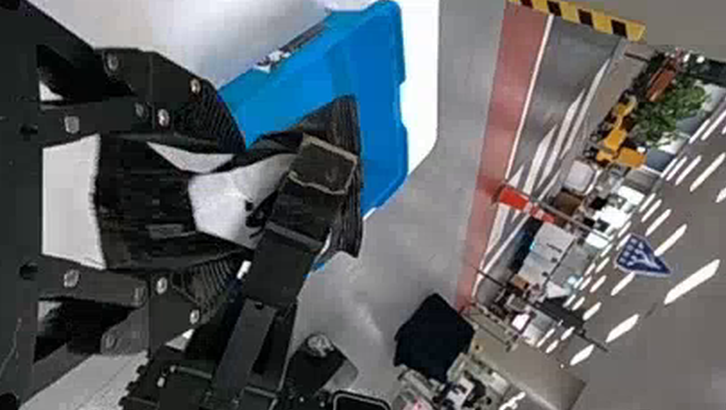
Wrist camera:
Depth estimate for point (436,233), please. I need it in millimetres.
Estimated at 3894mm.
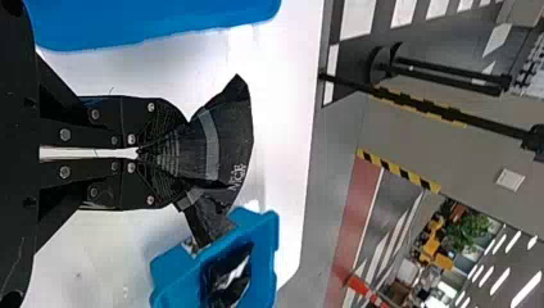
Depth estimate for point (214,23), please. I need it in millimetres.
Estimated at 265mm.
